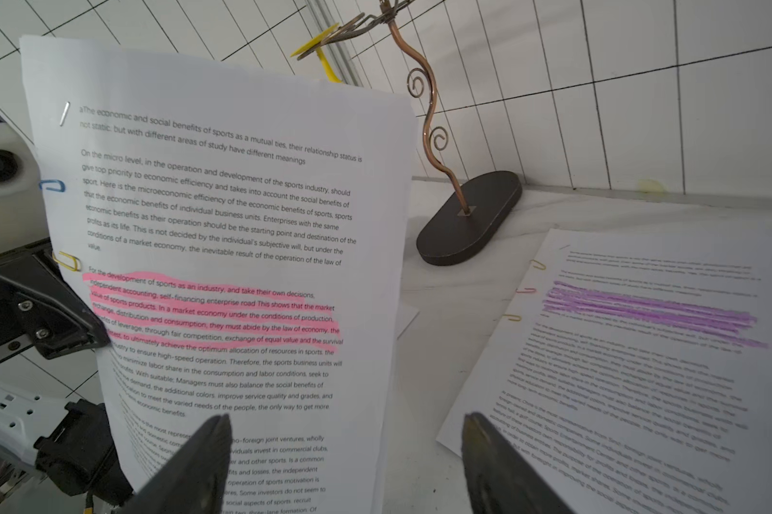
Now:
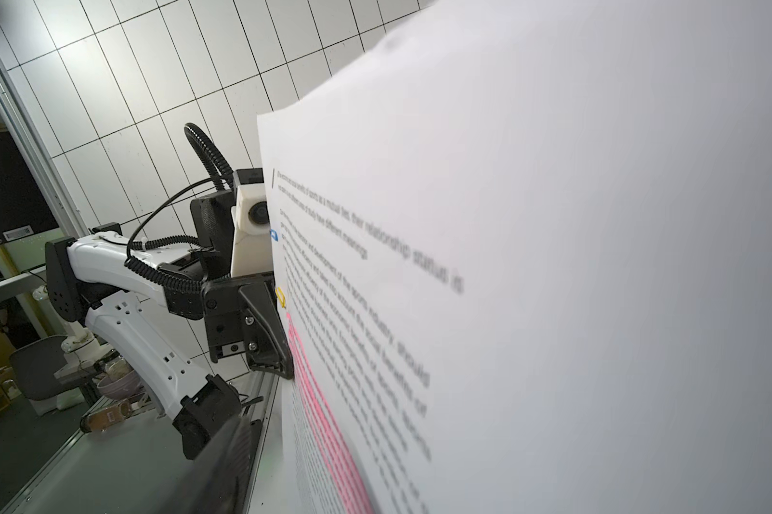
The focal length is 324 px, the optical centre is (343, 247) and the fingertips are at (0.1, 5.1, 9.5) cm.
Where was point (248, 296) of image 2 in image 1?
[12, 277]
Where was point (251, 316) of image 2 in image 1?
[26, 300]
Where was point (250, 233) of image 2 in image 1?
out of view
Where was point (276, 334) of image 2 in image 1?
[70, 307]
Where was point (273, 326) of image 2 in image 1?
[64, 299]
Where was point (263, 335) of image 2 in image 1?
[53, 315]
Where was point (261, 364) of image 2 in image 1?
[62, 347]
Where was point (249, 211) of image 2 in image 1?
out of view
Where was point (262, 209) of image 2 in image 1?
out of view
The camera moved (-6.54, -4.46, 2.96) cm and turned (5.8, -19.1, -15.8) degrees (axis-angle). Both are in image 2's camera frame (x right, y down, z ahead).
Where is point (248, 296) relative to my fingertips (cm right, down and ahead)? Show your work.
Same point in image 1: (12, 277)
Lens distortion: small
Corrected for the turn = (12, 277) rotated by (-5.8, 19.1, 15.8) degrees = (180, 241)
Parallax in x = 180 - 248 = -68 px
Pixels from centre = 180 - 343 = -163 px
Depth = (focal length * move right - pixels from centre * move ahead) / parallax = (324 * (-6.54) - (-163) * 2.96) / (-68) = (-2118.96 - (-482.48)) / (-68) = -1636.48 / (-68) = 24.1 cm
Right of the camera ~ -7.0 cm
Down from the camera ~ 3.4 cm
Offset = (right, down, depth) - fingertips = (-7.0, 3.4, 24.1) - (0.1, 5.1, 9.5) = (-7.1, -1.7, 14.6) cm
Would closing now pinch that exact spot? no
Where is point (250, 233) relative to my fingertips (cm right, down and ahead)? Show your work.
Same point in image 1: out of view, so can't triangulate
Estimated depth ~ 24.5 cm
Right of the camera = (x - centre x) * depth / focal length = (250 - 343) * 24.5 / 324 = -7.0 cm
Down from the camera = (y - centre y) * depth / focal length = (233 - 247) * 24.5 / 324 = -1.1 cm
Offset = (right, down, depth) - fingertips = (-7.0, -1.1, 24.5) - (0.1, 5.1, 9.5) = (-7.1, -6.2, 15.0) cm
Would closing now pinch that exact spot? no
